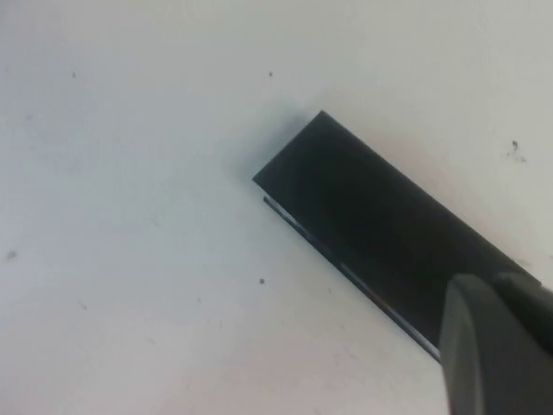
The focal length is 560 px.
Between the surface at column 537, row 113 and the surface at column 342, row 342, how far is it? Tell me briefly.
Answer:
Best guess: 21.7 centimeters.
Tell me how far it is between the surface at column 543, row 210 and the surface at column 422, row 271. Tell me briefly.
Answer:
~10.3 centimeters
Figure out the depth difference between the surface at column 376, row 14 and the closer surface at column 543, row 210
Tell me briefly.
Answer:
Around 8.2 centimeters deeper.
